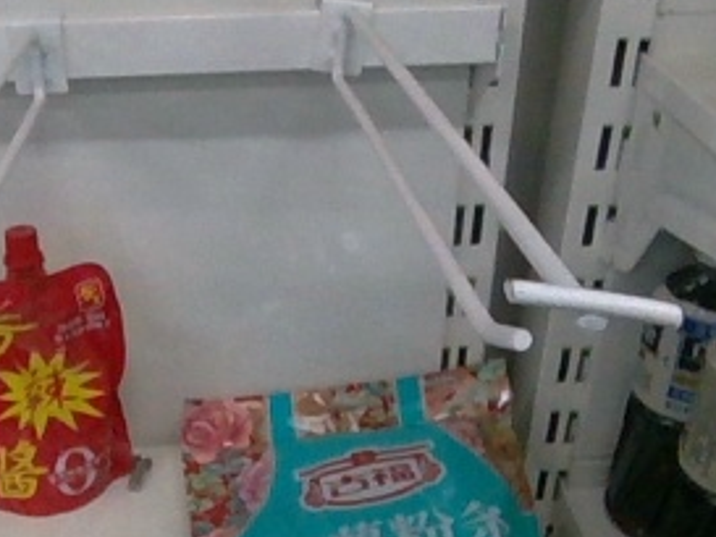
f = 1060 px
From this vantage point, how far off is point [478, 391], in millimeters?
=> 650 mm
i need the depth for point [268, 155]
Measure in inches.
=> 22.5 in
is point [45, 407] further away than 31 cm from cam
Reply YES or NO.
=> YES
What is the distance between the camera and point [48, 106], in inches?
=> 20.9 in
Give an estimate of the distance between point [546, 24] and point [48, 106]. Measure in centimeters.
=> 27.5 cm
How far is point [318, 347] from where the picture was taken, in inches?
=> 25.2 in
